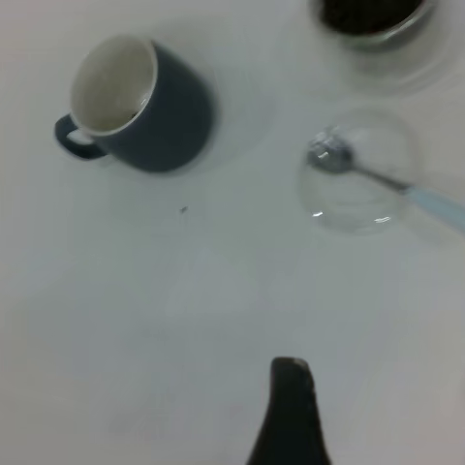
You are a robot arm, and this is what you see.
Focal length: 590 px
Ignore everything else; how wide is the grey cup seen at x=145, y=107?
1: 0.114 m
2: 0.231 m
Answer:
1
